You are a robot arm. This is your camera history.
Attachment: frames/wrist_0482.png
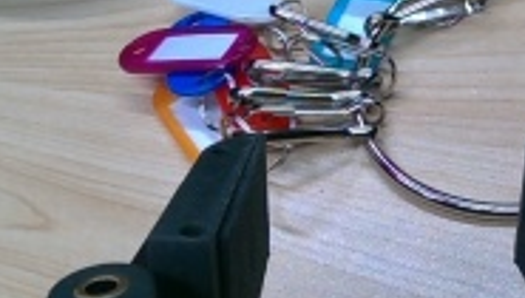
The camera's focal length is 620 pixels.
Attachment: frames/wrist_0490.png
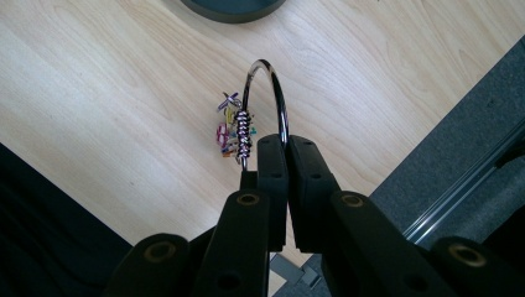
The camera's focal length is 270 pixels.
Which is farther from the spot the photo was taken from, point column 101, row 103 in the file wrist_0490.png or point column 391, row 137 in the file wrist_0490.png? That would be point column 391, row 137 in the file wrist_0490.png.
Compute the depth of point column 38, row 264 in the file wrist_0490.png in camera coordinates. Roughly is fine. Depth: 346 mm.
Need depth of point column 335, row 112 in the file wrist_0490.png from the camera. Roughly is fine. The depth is 306 mm.
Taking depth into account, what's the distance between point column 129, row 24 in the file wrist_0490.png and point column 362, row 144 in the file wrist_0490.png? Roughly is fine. roughly 282 mm
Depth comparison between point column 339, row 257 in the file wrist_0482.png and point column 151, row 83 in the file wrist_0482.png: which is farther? Point column 151, row 83 in the file wrist_0482.png is further.
